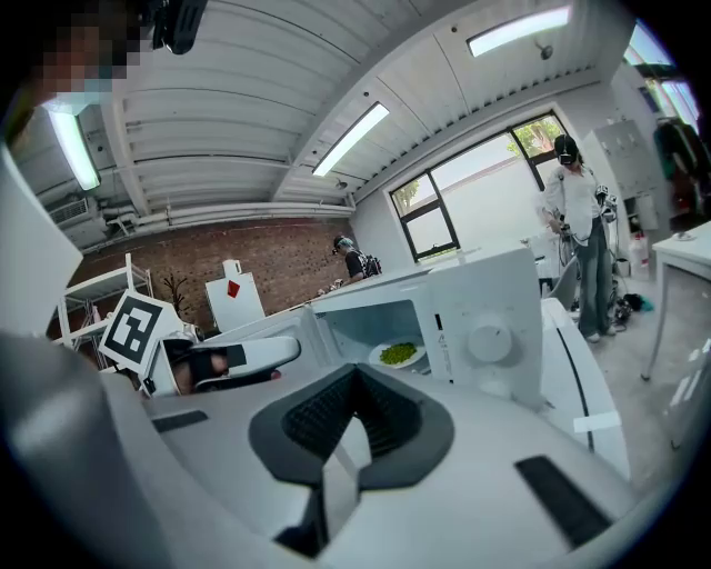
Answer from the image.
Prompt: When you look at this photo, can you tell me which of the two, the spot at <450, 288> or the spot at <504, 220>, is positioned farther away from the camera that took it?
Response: the spot at <504, 220>

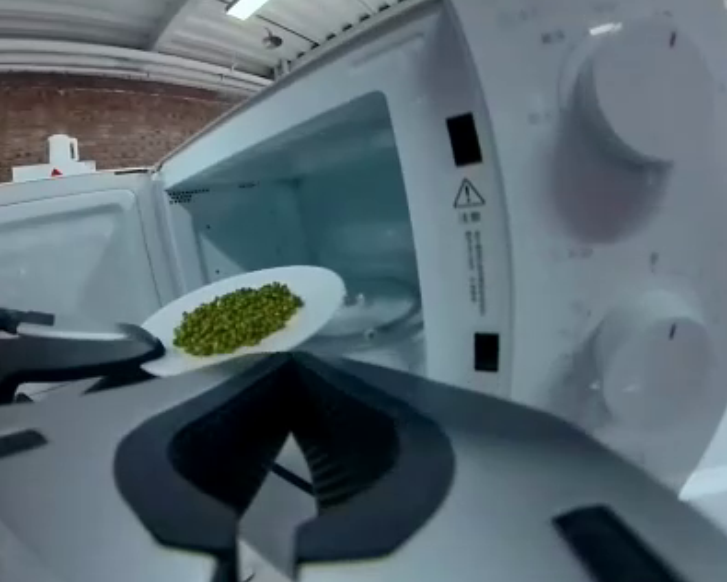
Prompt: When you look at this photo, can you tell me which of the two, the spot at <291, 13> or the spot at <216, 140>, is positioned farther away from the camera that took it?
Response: the spot at <291, 13>

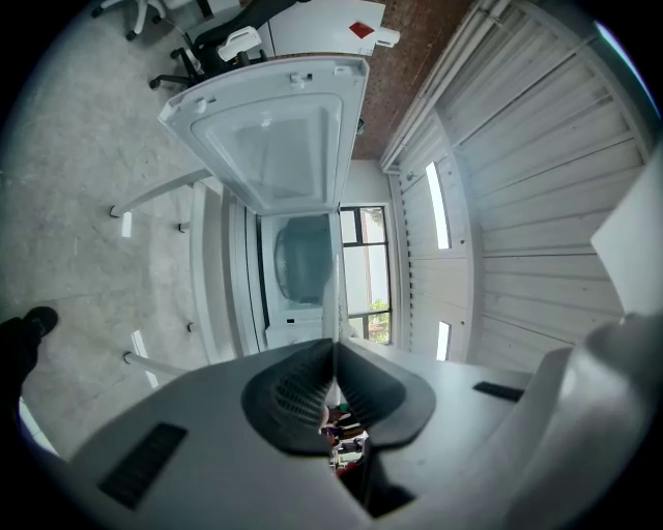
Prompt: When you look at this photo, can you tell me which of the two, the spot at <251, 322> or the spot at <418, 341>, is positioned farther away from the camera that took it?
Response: the spot at <418, 341>

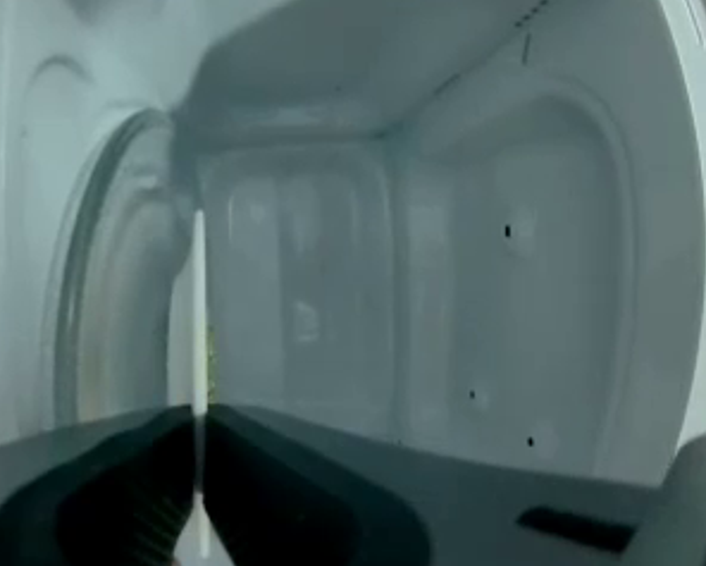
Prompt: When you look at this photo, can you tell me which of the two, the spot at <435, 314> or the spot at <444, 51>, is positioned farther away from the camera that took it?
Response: the spot at <435, 314>

